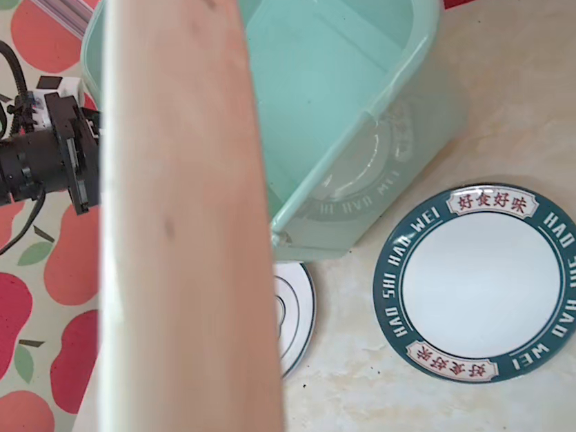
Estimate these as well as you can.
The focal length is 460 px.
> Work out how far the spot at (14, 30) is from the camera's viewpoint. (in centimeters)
approx. 71.6 cm
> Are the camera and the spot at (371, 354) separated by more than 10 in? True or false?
true
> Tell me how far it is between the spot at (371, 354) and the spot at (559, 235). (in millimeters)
approx. 191 mm
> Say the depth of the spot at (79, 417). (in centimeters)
approx. 72.6 cm
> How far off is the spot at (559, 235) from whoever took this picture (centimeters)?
approx. 44.7 cm
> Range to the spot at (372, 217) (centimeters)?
approx. 49.4 cm
